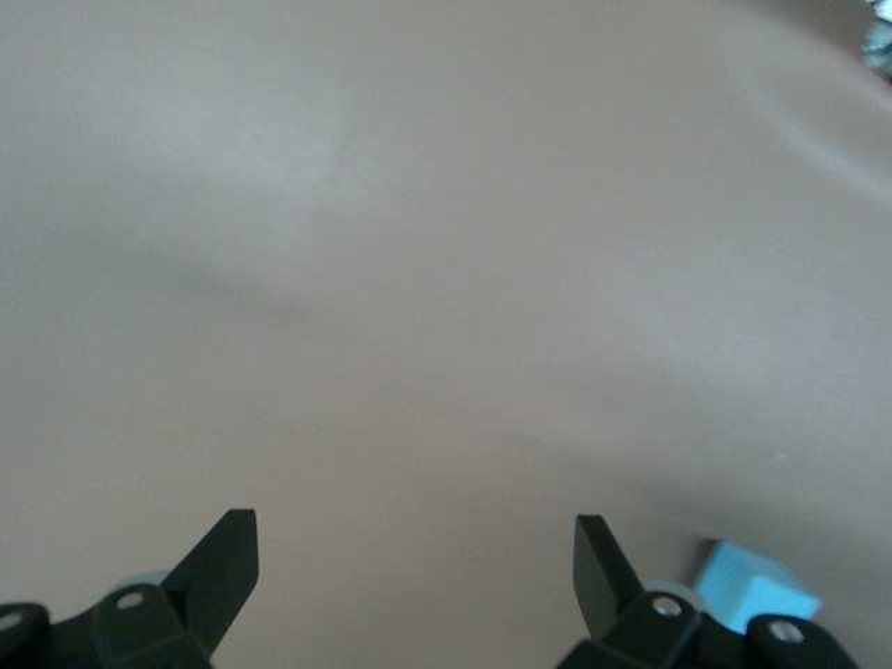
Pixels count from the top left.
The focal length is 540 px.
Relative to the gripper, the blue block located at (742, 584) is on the right.
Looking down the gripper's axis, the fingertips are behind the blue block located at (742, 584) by 0.28 meters.
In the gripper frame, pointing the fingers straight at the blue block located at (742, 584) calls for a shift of 0.26 meters to the right and 0.17 meters down.
